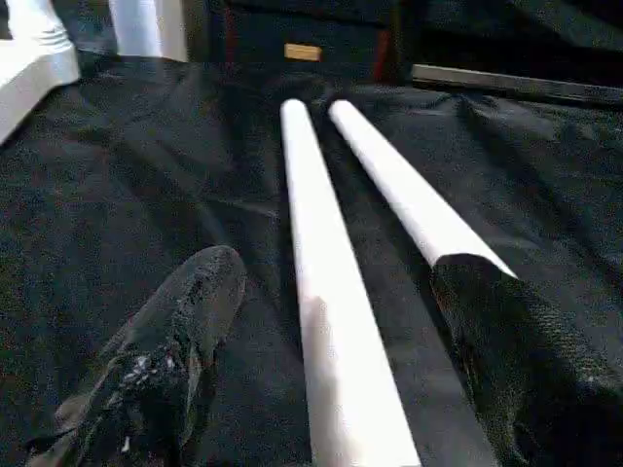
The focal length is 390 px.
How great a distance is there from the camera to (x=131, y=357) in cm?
6.4

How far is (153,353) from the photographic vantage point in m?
0.065

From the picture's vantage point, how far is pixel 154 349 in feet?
0.215

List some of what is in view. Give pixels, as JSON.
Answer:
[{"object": "leg", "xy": [321, 293]}]
